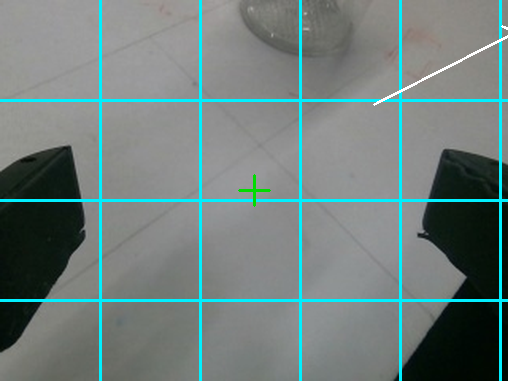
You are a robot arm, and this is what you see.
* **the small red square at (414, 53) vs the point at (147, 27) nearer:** The point at (147, 27)
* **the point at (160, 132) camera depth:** 0.163 metres
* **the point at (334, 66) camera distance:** 0.209 metres
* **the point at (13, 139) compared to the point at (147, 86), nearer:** The point at (13, 139)
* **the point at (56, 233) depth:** 0.073 metres
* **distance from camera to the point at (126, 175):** 0.149 metres
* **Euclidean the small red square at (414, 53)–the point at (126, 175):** 0.198 metres
